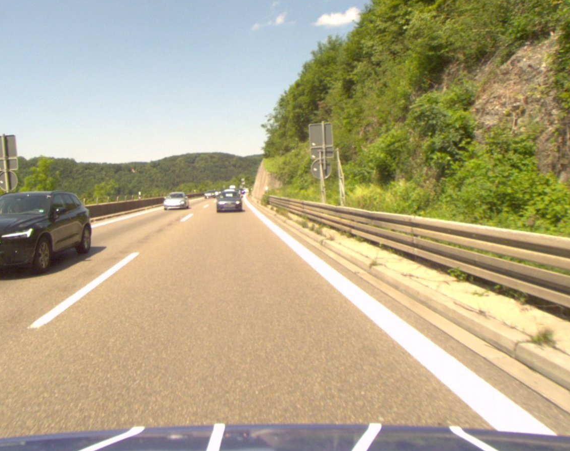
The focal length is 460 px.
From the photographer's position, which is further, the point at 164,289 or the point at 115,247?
the point at 115,247

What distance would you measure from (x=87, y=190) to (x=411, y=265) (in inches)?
1909

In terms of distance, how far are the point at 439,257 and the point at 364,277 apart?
1.66m

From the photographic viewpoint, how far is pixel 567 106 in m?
11.2

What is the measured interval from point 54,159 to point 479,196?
1246 inches

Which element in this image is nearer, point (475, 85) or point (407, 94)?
point (475, 85)

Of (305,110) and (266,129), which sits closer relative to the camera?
(305,110)

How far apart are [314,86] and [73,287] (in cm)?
4982

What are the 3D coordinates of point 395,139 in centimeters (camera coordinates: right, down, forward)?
(447, -368, 2022)

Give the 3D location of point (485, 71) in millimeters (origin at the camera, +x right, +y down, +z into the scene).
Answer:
(6298, -4982, 15650)

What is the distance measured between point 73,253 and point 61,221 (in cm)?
273

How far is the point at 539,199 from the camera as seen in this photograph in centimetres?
988

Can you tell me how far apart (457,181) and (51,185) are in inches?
1175

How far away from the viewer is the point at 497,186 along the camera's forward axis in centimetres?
1007

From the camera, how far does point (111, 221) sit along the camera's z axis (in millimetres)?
23818

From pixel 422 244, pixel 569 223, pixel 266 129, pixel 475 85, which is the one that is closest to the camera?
pixel 422 244

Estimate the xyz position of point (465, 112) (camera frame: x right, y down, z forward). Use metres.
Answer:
(5.44, -3.57, 15.12)

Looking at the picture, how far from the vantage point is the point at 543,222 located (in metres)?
9.18

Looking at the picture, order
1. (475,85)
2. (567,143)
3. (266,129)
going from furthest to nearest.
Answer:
(266,129), (475,85), (567,143)

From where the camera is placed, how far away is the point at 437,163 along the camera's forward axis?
12906 millimetres

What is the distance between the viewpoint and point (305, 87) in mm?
53987

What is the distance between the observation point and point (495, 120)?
42.8ft

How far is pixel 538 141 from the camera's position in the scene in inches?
467
